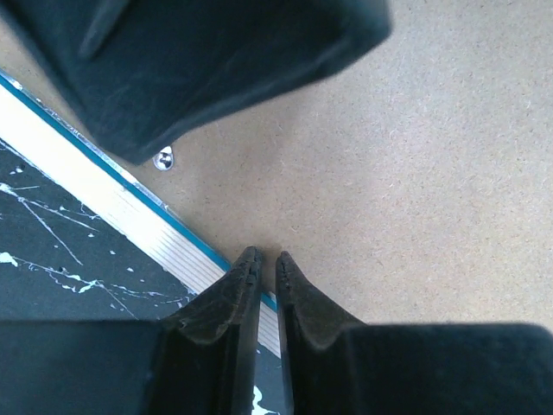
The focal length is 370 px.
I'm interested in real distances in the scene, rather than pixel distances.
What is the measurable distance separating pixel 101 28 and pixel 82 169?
85mm

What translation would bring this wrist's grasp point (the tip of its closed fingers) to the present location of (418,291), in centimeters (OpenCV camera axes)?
(6.5, 1.7, 1.0)

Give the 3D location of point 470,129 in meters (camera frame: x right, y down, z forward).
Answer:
(0.074, -0.030, 0.143)

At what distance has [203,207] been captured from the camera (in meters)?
0.144

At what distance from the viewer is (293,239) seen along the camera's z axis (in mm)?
150

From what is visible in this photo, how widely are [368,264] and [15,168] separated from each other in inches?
5.82

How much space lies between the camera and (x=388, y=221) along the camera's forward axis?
0.150 m

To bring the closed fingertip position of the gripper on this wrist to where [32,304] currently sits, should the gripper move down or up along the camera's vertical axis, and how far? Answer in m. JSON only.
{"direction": "down", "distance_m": 0.023}

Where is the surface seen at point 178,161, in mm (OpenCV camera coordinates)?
(-36, -17, 138)

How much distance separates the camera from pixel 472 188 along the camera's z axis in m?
0.148

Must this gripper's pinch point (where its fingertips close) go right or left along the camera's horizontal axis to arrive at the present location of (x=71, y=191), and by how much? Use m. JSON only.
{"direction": "left", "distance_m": 0.074}

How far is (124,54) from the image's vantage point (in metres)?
0.067

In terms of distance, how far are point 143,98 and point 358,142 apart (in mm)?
88

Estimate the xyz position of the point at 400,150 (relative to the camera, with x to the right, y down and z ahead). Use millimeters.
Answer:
(47, -22, 143)

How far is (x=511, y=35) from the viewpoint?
137 millimetres

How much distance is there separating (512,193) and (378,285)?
6.5cm

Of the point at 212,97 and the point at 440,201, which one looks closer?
the point at 212,97

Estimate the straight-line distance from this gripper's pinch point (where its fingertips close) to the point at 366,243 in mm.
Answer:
41

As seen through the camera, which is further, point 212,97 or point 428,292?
point 428,292

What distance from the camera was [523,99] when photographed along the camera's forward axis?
0.467 feet

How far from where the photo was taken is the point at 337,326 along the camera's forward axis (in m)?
0.075

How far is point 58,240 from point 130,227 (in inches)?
1.46

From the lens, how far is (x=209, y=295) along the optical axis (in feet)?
0.313
